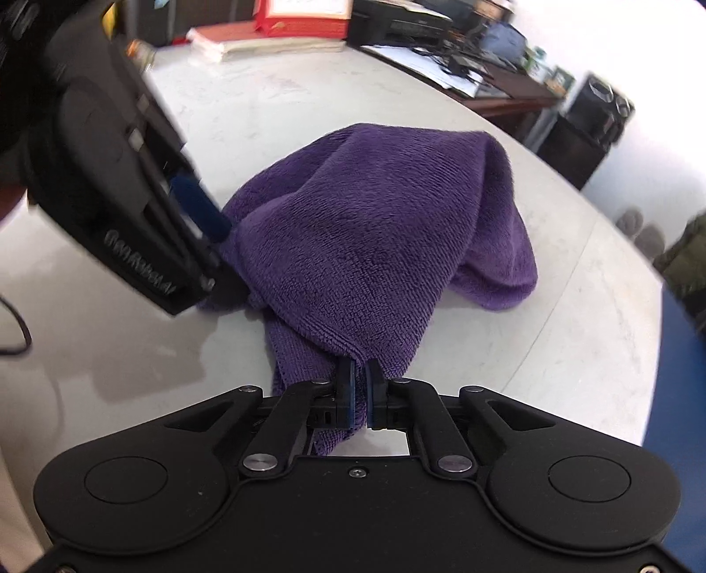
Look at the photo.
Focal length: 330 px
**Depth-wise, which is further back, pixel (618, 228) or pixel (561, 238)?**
pixel (618, 228)

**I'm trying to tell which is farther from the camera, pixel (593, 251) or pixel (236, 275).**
pixel (593, 251)

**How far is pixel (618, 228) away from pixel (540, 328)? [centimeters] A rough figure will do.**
175 centimeters

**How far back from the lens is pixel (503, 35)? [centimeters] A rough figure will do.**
114 centimeters

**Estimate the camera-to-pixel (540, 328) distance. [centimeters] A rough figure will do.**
23 centimeters

